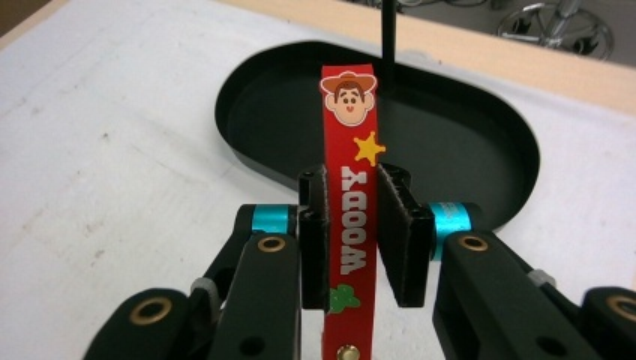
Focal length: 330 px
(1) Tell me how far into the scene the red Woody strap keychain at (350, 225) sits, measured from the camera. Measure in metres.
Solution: 0.110m.
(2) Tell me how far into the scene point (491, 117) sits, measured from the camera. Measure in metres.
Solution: 0.294m.
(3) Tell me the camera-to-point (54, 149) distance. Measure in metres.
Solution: 0.370m.
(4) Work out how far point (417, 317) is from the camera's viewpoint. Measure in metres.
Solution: 0.234m.
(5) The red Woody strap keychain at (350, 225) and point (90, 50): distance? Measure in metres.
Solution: 0.522m.
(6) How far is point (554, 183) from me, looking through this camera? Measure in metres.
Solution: 0.267m.
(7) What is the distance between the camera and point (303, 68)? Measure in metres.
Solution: 0.365m.
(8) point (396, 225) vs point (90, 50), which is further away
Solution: Point (90, 50).
